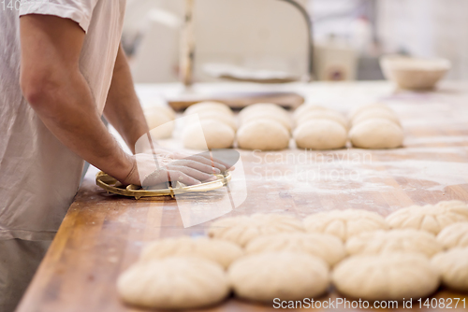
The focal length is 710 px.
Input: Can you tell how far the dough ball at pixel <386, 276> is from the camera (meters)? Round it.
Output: ~0.99 meters
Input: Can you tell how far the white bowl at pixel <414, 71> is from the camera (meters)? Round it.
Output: ~2.56 meters
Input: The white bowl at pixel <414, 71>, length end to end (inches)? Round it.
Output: ~10 inches
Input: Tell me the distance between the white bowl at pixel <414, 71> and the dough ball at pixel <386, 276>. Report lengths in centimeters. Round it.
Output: ~170 centimeters
